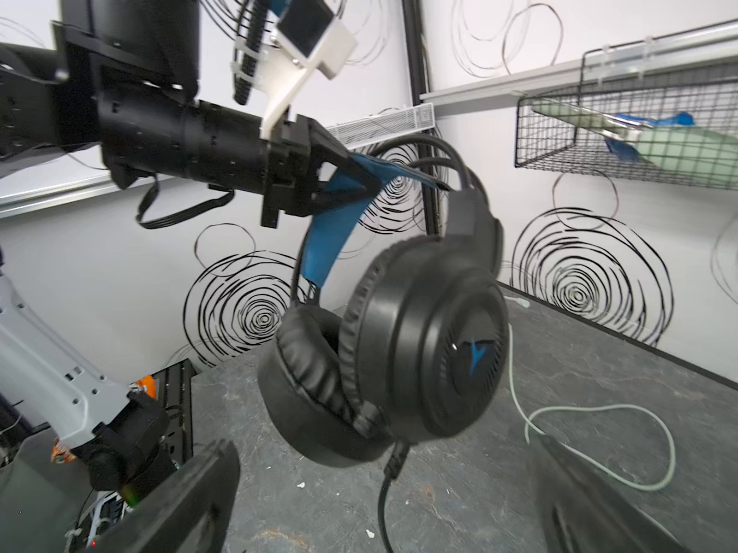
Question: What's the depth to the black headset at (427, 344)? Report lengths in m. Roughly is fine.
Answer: Approx. 0.13 m.

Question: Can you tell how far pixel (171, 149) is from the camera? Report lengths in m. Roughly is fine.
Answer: Approx. 0.22 m.

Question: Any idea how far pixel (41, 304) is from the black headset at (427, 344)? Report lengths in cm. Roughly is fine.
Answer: Approx. 77 cm.

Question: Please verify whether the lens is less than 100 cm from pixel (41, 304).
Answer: Yes.

